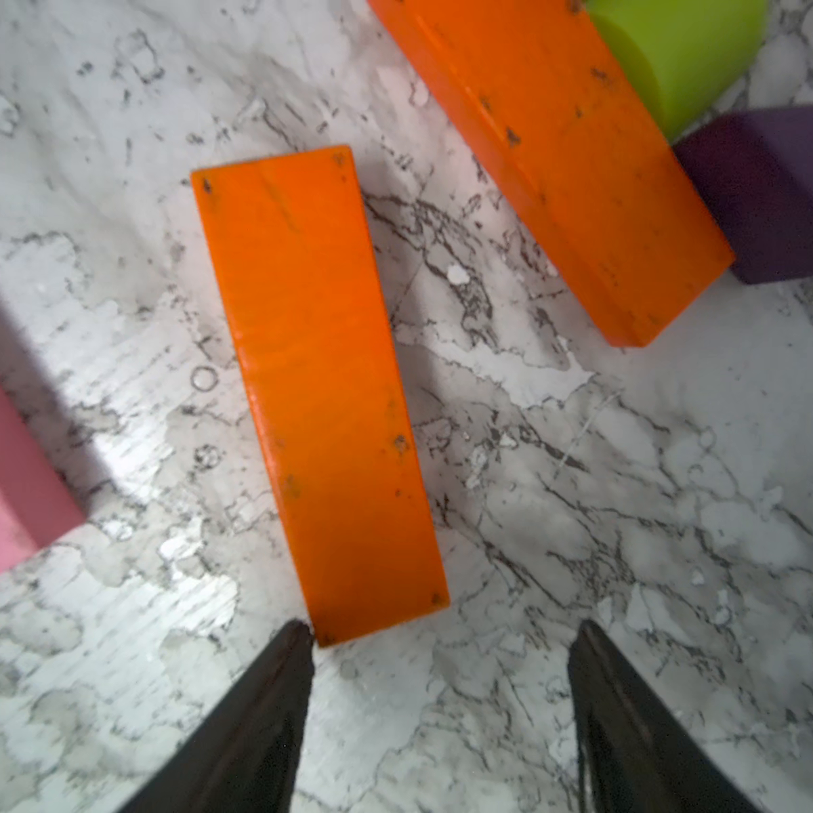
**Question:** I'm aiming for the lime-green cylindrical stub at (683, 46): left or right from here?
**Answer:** Right

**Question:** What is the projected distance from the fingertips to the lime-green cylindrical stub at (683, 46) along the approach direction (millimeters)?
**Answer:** About 47 millimeters

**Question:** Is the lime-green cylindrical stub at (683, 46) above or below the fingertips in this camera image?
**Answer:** Above

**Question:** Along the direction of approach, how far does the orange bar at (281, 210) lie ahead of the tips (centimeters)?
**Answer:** About 2.5 centimeters

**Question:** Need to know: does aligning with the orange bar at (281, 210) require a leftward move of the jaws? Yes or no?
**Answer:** Yes

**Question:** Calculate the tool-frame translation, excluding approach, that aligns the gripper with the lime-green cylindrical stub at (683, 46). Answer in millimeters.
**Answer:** Right by 46 millimeters, then up by 106 millimeters

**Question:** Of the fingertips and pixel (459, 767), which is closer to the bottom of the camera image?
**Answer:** Pixel (459, 767)

